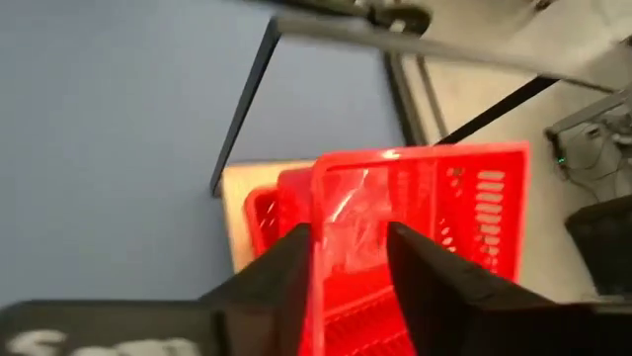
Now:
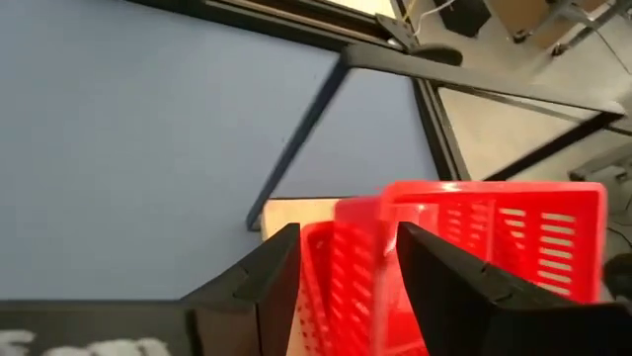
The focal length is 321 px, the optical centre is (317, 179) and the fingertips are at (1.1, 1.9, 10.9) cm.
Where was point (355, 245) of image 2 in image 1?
[297, 214]
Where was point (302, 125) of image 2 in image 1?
[244, 91]
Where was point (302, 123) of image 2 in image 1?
[244, 89]
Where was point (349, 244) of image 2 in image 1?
[290, 213]
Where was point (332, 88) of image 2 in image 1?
[265, 55]
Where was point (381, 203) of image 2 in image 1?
[314, 175]
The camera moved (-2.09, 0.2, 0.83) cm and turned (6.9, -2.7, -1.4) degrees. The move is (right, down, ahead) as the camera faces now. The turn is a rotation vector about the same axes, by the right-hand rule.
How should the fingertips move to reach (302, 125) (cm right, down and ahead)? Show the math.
In image 1: (244, 91)
Lens distortion: small
Without the rotation = (244, 91) rotated by (-6.9, 2.7, 1.4) degrees = (263, 131)
Shift in x = 263 − 302 = -39 px
Pixels from centre = 263 − 317 = -54 px
Depth = (focal length × move right − pixels from centre × move ahead) / shift = (321 × (-2.09) − (-54) × 0.83) / (-39) = (-670.89 − (-44.82)) / (-39) = -626.07 / (-39) = 16.1 cm
Right of the camera = (x − centre x) × depth / focal length = (302 − 317) × 16.1 / 321 = -0.8 cm
Down from the camera = (y − centre y) × depth / focal length = (125 − 179) × 16.1 / 321 = -2.7 cm
Offset = (right, down, depth) − fingertips = (-0.8, -2.7, 16.1) − (1.1, 1.9, 10.9) = (-1.9, -4.6, 5.2) cm
If I closed now, would that point be between the fingertips? no
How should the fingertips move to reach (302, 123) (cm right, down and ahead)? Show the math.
In image 1: (244, 89)
Lens distortion: small
Without the rotation = (244, 89) rotated by (-6.9, 2.7, 1.4) degrees = (263, 129)
Shift in x = 263 − 302 = -39 px
Pixels from centre = 263 − 317 = -54 px
Depth = (focal length × move right − pixels from centre × move ahead) / shift = (321 × (-2.09) − (-54) × 0.83) / (-39) = (-670.89 − (-44.82)) / (-39) = -626.07 / (-39) = 16.1 cm
Right of the camera = (x − centre x) × depth / focal length = (302 − 317) × 16.1 / 321 = -0.8 cm
Down from the camera = (y − centre y) × depth / focal length = (123 − 179) × 16.1 / 321 = -2.8 cm
Offset = (right, down, depth) − fingertips = (-0.8, -2.8, 16.1) − (1.1, 1.9, 10.9) = (-1.9, -4.7, 5.2) cm
If I closed now, would that point be between the fingertips? no
